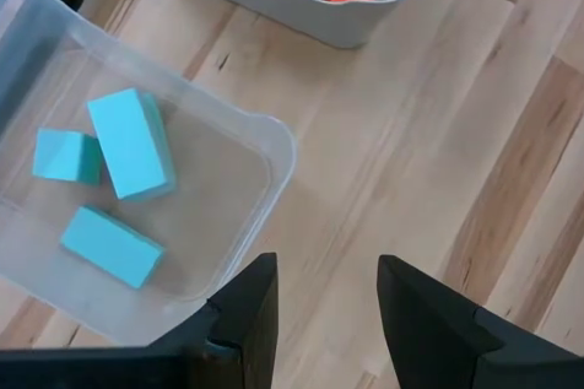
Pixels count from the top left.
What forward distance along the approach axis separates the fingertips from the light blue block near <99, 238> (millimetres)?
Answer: About 137 millimetres along the axis.
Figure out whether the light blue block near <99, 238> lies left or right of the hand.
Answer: Left, I think.
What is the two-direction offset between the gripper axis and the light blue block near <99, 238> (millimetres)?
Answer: You'd move 142 millimetres left and 52 millimetres down.
